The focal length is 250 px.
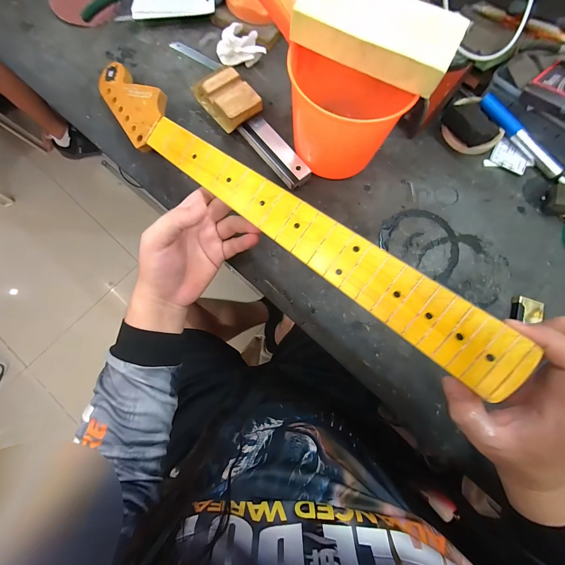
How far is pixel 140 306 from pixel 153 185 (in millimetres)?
202

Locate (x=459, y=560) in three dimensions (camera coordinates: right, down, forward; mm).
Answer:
(157, 246, 226)

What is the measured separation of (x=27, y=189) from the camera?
122.7 centimetres

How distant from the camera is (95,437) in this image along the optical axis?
286mm

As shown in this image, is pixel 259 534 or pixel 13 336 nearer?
pixel 259 534

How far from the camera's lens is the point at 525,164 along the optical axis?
0.402m

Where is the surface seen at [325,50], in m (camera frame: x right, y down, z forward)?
(0.048, -0.256, 0.280)

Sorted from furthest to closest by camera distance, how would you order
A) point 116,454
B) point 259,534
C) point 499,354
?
point 116,454
point 259,534
point 499,354

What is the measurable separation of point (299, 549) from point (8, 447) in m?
1.558

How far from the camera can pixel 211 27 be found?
0.450 meters

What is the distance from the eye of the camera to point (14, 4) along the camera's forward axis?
1.488ft

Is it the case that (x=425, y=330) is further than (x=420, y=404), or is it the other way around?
(x=420, y=404)

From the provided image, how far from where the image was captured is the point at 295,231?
26.1cm

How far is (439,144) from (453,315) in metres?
0.340

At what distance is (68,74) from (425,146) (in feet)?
1.983

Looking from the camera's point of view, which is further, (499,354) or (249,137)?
(249,137)

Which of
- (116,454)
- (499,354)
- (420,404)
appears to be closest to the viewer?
(499,354)

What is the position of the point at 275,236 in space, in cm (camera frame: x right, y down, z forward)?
(-0.8, -4.8, 26.7)

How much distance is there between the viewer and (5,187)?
1249 millimetres

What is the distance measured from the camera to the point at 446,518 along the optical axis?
56.4 cm

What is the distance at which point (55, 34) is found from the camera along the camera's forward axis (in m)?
0.441

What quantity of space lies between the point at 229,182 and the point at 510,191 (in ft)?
1.415

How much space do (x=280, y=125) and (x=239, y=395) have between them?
1.563 ft
